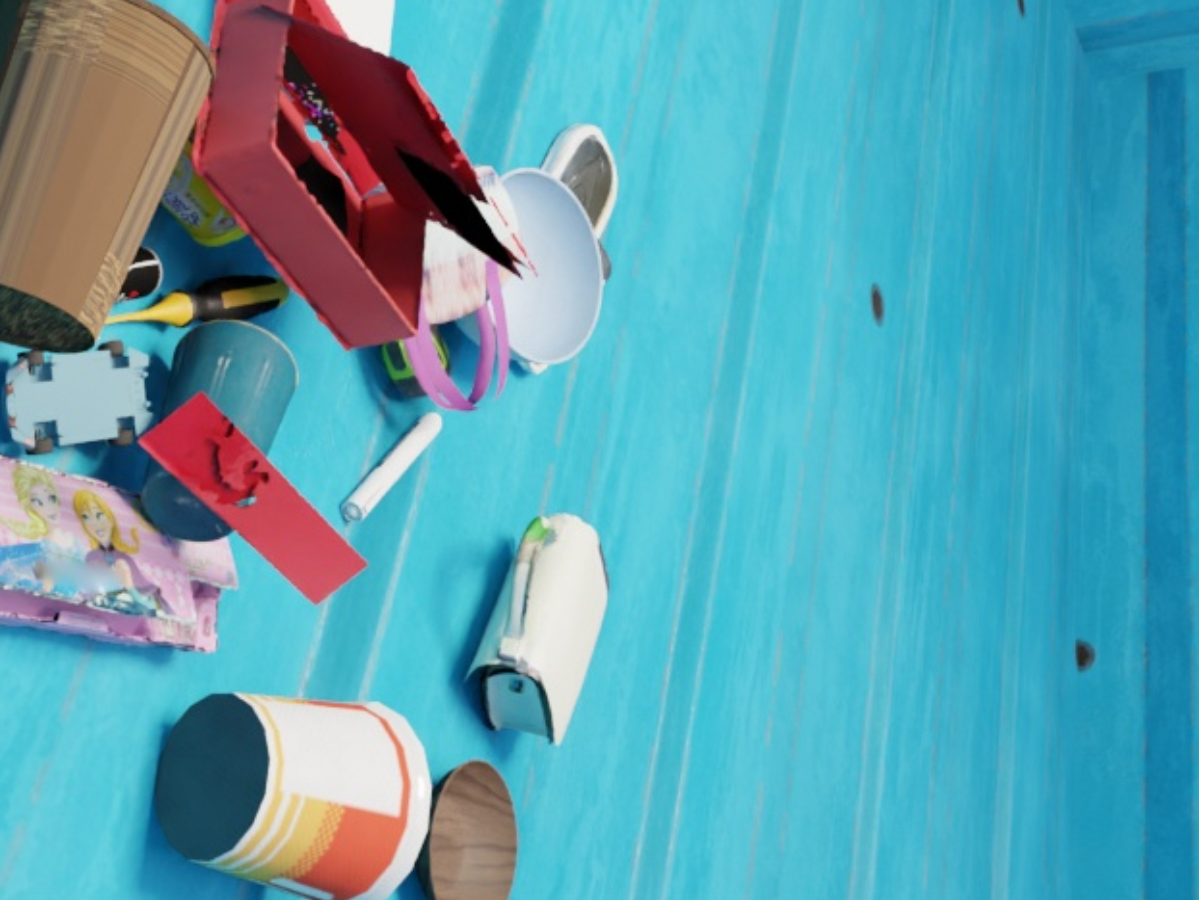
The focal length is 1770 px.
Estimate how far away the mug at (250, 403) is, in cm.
103.4
